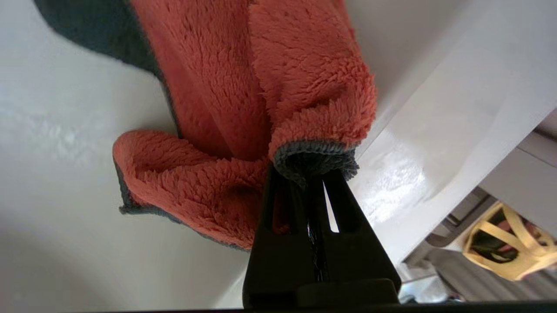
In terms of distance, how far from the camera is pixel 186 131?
159 mm

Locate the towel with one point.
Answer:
(260,87)

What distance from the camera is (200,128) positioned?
15.6 centimetres

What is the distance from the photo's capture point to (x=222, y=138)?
6.11 inches
